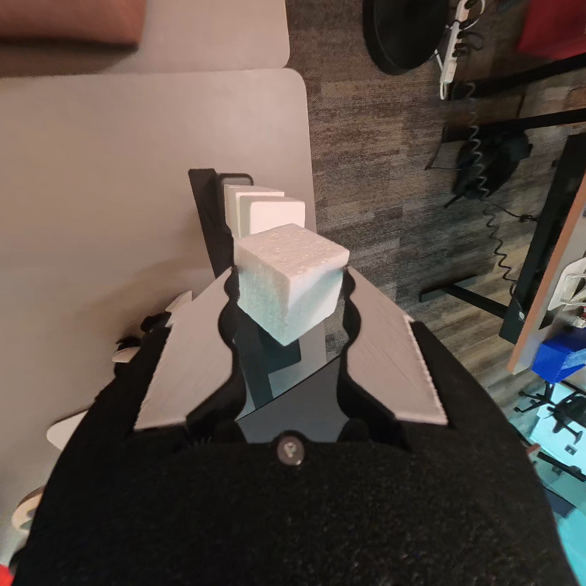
**Question:** how far away is the spot at pixel (342,175) from the camera in this shot
Answer in m. Digits only.
**Answer:** 1.24

**Question:** Tell me how far into the scene the spot at pixel (490,93) sits, measured from the camera. Answer in m. Digits only.
**Answer:** 1.33

**Question:** depth of the spot at pixel (546,91)
Answer in m. Digits only.
**Answer:** 1.48

**Question:** closest to cam between the spot at pixel (254,387) and the spot at pixel (510,47)?
**Answer:** spot at pixel (254,387)

**Question:** The spot at pixel (407,176) is how far from the camera? Answer in m. Digits only.
**Answer:** 1.38

